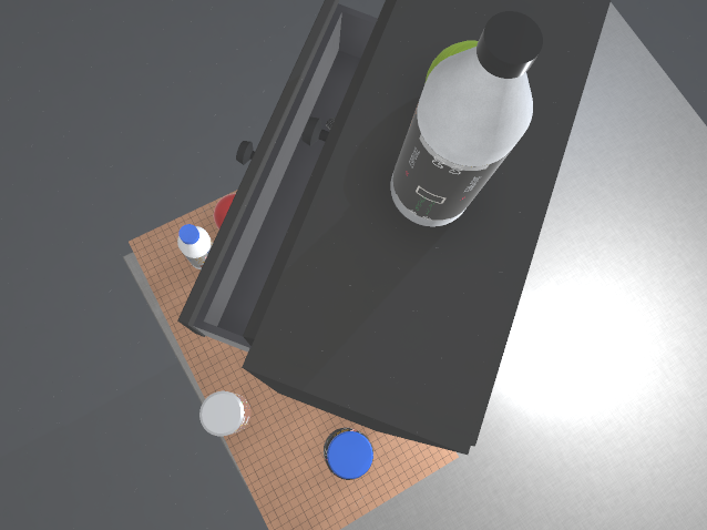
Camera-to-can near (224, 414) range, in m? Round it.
0.88 m
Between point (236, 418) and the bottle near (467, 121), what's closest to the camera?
The bottle near (467, 121)
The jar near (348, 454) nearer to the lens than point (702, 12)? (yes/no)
Yes
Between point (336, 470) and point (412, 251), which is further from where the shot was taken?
Point (336, 470)
